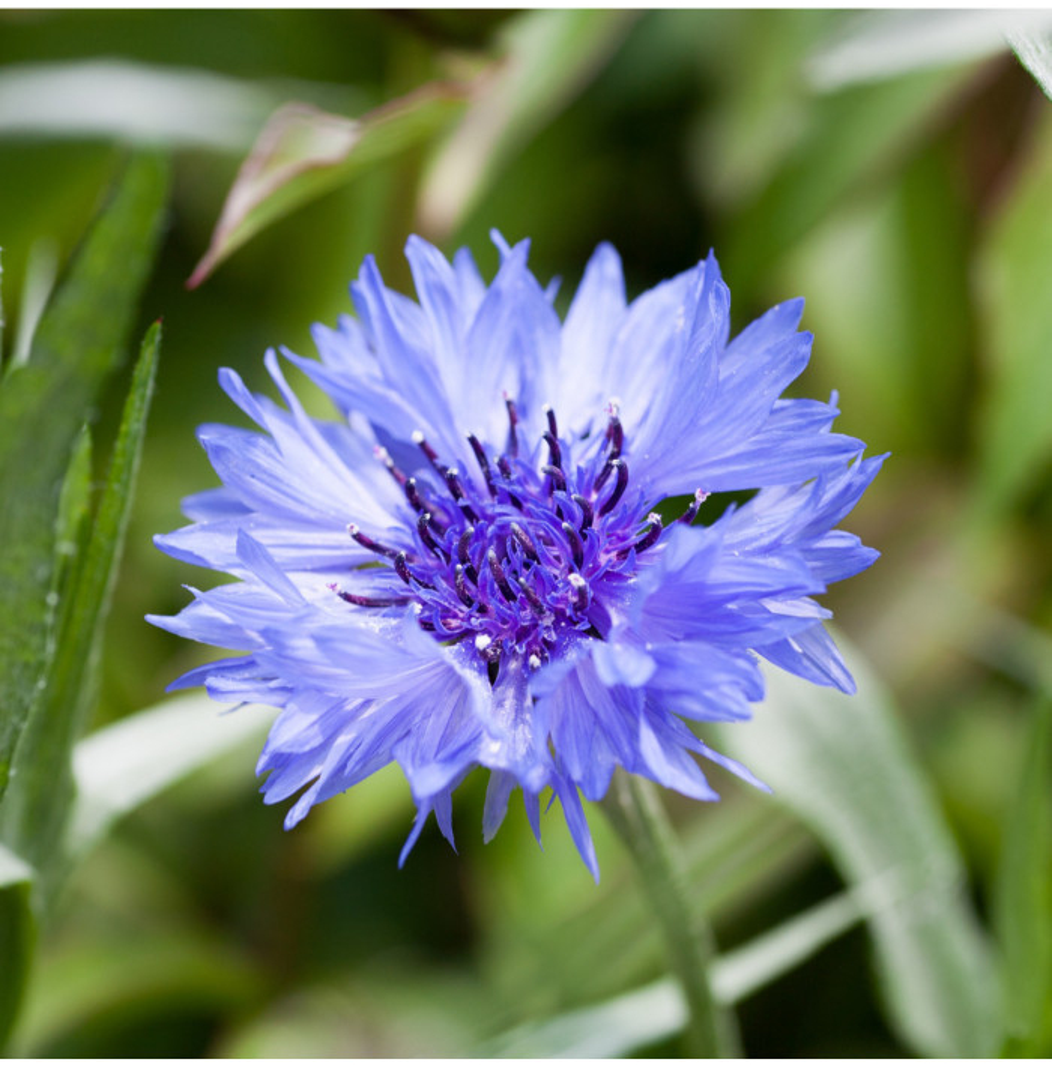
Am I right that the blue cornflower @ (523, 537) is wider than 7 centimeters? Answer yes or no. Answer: No.
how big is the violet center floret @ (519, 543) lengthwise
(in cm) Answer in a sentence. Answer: In the real world, the longest dimension of the violet center floret @ (519, 543) is about 2.2 centimeters.
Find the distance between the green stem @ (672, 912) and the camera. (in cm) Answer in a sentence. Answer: Measured from the camera, the green stem @ (672, 912) is 10.6 centimeters away.
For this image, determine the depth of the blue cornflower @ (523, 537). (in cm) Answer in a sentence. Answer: The distance between the lens and the blue cornflower @ (523, 537) is 10.4 centimeters.
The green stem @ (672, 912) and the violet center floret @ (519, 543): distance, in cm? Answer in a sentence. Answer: Taking depth into account, the green stem @ (672, 912) and the violet center floret @ (519, 543) are 2.4 centimeters apart.
